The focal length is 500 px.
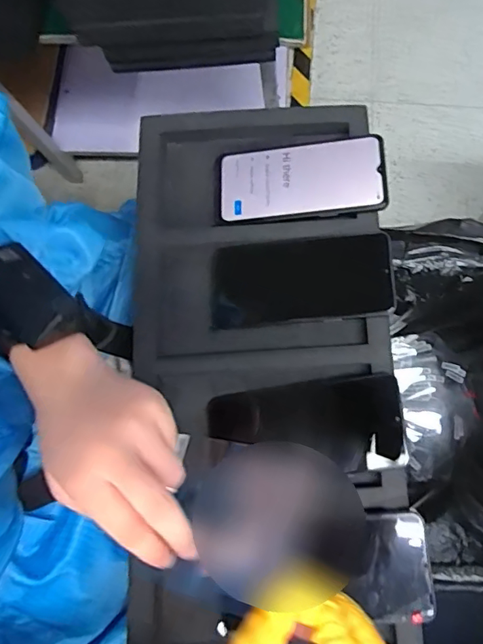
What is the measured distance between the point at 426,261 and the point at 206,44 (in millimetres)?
400

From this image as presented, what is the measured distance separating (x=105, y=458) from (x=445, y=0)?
142.8cm

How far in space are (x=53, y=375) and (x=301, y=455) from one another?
0.200 meters

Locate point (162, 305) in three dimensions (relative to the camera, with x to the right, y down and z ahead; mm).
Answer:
(-64, -18, 470)

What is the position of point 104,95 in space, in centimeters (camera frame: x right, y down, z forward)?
(-29.8, -52.8, 118.6)

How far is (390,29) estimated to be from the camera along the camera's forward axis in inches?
47.40

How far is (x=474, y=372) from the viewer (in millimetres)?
759

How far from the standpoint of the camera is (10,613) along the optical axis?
0.459m

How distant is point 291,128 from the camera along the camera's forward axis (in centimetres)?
48.4

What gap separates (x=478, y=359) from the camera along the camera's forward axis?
0.719m

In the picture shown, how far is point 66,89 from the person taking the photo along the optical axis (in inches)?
46.79

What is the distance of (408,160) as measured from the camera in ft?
3.665

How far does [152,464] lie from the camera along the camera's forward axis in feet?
1.036

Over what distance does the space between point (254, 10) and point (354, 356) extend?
0.426 meters

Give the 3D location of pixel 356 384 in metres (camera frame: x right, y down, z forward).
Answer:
(0.103, 0.051, 0.423)

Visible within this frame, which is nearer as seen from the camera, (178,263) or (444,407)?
(178,263)

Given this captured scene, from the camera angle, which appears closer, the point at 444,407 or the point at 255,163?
the point at 255,163

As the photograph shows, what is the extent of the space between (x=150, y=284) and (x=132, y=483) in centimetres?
21.0

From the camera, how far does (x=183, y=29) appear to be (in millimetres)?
601

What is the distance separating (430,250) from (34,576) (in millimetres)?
446

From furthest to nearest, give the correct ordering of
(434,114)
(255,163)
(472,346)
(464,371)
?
(434,114) → (464,371) → (472,346) → (255,163)

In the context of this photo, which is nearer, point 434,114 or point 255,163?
point 255,163

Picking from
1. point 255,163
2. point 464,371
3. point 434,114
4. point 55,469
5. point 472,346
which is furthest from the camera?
point 434,114
